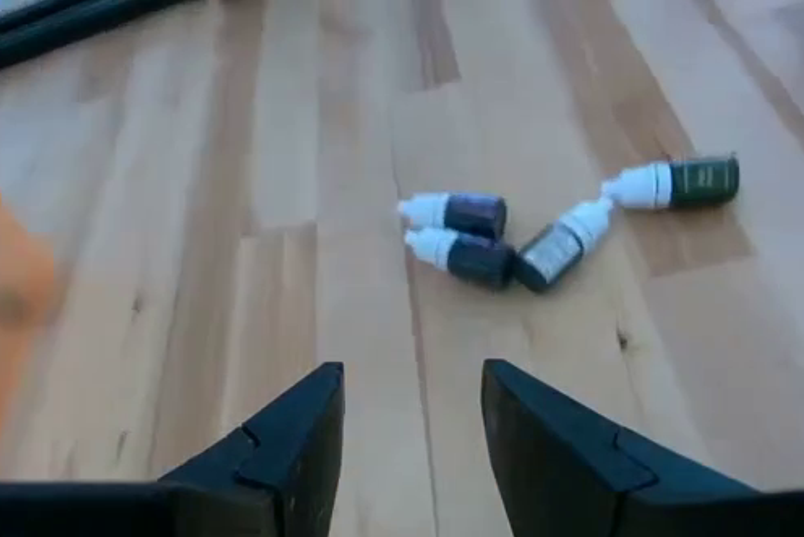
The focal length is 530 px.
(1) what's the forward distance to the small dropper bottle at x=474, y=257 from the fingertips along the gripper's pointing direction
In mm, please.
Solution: ~108 millimetres
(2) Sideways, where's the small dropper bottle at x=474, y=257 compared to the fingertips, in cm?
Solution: Right by 3.2 centimetres
